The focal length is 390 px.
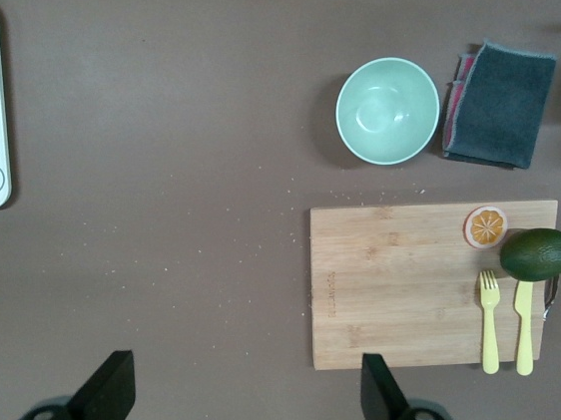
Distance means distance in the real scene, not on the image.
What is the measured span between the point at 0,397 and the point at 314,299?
50.3 centimetres

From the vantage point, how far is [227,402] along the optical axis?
22.72 inches

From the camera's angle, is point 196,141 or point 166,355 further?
point 166,355

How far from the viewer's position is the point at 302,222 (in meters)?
0.526

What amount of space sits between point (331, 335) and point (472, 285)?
0.676 ft

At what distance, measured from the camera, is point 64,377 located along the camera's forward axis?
0.567 metres

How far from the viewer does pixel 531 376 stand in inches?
22.44

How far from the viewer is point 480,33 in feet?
1.589

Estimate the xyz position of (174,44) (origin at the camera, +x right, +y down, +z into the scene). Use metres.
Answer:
(-0.133, -0.206, 0.484)

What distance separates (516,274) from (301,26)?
0.411 m

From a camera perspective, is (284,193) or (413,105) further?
(284,193)

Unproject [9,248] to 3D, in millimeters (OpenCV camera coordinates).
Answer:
(-379, 55, 530)

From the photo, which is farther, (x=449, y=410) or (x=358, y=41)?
(x=449, y=410)

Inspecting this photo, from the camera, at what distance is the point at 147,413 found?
580 mm

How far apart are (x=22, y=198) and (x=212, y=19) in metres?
0.346

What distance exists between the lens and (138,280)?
54.1cm

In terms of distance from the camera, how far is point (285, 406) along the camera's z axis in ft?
1.897

